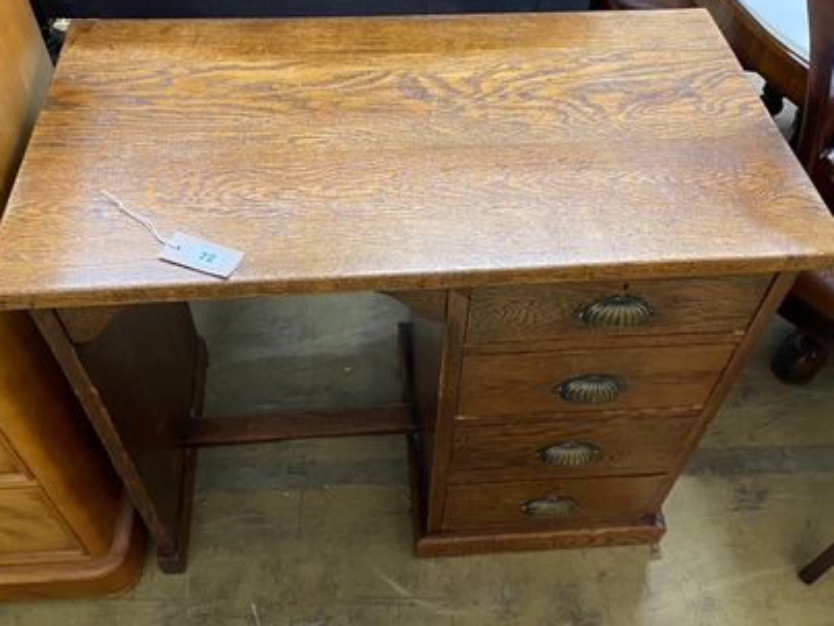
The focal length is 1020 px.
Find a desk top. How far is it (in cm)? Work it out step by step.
Pixel: (401, 160)
Opposite edges: (23, 166), (791, 153)
Size in the image = sqrt((791 - 23)**2 + (166 - 153)**2) = 768 px
Real size ~ 87.0 cm
Distance from the camera = focal length * real size / size in the image = 1020 * 87.0 / 768 = 115.5 cm
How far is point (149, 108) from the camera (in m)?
1.196
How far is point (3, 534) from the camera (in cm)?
140.3
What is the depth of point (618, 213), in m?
1.115
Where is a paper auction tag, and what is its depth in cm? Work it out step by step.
Pixel: (201, 255)
Opposite edges: (164, 246), (238, 263)
Size in the image = sqrt((238 - 164)**2 + (263 - 246)**2) = 76 px
Real size ~ 7.9 cm
Distance from the camera = focal length * real size / size in the image = 1020 * 7.9 / 76 = 106.0 cm
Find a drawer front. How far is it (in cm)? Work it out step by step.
Pixel: (614, 310)
Opposite edges: (469, 319), (760, 300)
Size in the image = sqrt((760 - 469)**2 + (319 - 300)**2) = 292 px
Real size ~ 32.8 cm
Distance from the camera = focal length * real size / size in the image = 1020 * 32.8 / 292 = 114.6 cm
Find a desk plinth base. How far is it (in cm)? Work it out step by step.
Pixel: (537, 540)
Opposite edges: (415, 548), (663, 531)
Size in the image = sqrt((663 - 415)**2 + (548 - 531)**2) = 249 px
Real size ~ 38.4 cm
Distance from the camera = focal length * real size / size in the image = 1020 * 38.4 / 249 = 157.3 cm
